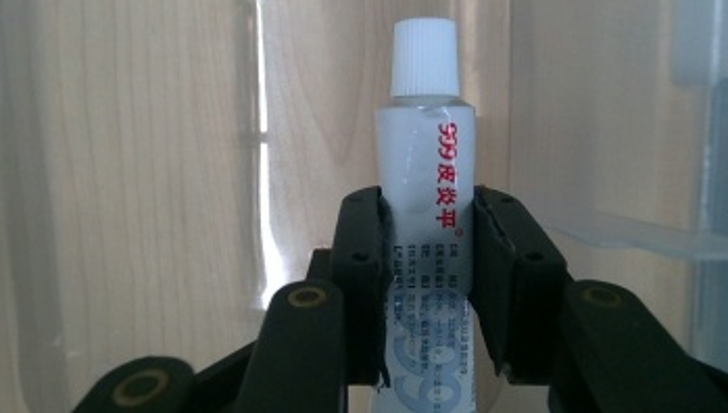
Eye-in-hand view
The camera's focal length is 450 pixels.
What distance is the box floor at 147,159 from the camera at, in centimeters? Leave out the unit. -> 15.4
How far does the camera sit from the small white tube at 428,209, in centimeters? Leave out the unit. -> 9.4
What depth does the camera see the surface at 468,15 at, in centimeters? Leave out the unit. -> 15.0
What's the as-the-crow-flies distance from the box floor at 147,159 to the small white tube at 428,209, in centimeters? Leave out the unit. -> 10.7
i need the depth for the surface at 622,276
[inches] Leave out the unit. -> 6.4
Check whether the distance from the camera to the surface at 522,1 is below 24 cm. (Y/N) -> Y.
